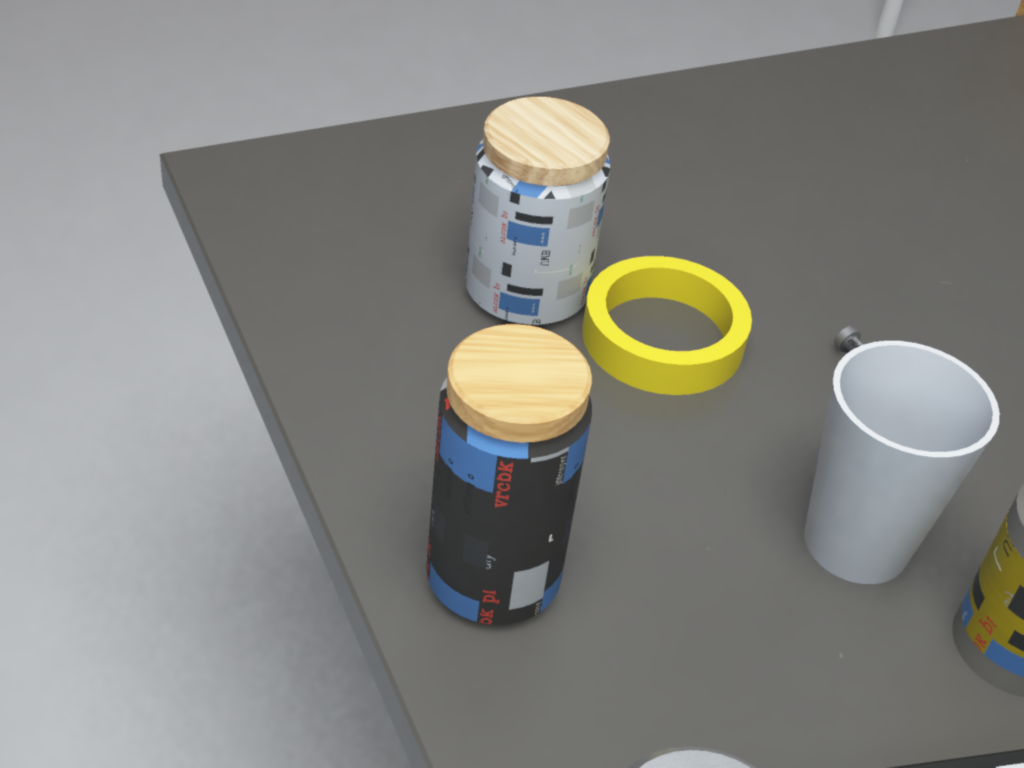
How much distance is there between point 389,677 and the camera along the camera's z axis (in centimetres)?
64.3

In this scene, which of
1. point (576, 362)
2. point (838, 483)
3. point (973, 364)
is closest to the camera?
point (576, 362)

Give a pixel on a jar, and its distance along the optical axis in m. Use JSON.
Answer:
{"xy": [537, 210], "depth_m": 0.764}

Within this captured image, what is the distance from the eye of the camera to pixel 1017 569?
62.7 centimetres

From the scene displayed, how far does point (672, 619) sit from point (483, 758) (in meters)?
0.12

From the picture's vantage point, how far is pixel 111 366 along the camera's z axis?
1653mm

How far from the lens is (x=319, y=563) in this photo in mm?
1468

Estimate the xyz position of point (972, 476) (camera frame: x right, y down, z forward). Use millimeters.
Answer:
(257, 52, 772)

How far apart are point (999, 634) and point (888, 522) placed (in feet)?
0.24

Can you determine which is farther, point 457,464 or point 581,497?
point 581,497

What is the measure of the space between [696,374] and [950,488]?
17.8cm

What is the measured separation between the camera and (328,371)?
2.577ft

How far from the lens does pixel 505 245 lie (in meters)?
0.79

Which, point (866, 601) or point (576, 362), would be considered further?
point (866, 601)

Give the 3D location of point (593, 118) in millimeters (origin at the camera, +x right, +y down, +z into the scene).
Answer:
(46, -151, 785)

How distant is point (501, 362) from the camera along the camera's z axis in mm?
594

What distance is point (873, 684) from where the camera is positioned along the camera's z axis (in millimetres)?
664

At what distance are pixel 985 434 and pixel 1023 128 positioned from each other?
0.48 m
